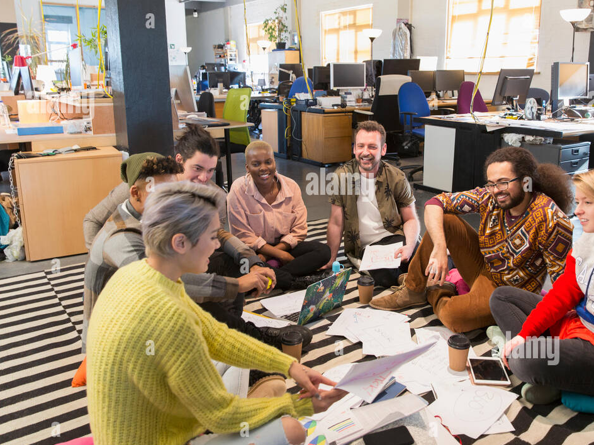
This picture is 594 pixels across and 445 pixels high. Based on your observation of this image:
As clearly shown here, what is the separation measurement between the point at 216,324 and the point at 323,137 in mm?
5649

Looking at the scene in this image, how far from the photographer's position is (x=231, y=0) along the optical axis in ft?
54.6

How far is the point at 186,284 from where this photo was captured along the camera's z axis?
2.11m

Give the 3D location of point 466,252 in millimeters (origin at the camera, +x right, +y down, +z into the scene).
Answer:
(895, 161, 2676)

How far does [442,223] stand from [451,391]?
871mm

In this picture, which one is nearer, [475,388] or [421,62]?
[475,388]

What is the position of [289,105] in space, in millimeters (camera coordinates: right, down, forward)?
(-107, -1698, 7560)

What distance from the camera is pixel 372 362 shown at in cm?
138

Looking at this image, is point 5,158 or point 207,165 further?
point 5,158

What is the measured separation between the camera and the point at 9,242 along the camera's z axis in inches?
154

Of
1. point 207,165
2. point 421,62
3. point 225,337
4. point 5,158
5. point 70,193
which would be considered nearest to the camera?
point 225,337

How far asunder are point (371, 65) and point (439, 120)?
3.17 meters

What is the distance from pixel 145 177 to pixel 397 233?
168 centimetres

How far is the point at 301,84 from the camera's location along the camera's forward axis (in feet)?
25.9

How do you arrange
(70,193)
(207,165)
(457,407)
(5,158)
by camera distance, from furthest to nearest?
(5,158) → (70,193) → (207,165) → (457,407)

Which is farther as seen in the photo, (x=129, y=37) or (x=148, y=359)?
(x=129, y=37)

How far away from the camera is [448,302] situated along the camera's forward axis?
2571 millimetres

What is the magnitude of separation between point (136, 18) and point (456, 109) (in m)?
4.93

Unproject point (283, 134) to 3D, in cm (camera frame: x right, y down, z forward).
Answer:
(-19, -131, 779)

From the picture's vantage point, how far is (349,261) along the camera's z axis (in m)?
3.49

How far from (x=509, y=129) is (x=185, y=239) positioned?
4052 mm

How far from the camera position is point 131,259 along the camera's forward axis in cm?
183

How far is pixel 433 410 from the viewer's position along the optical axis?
1.89 m
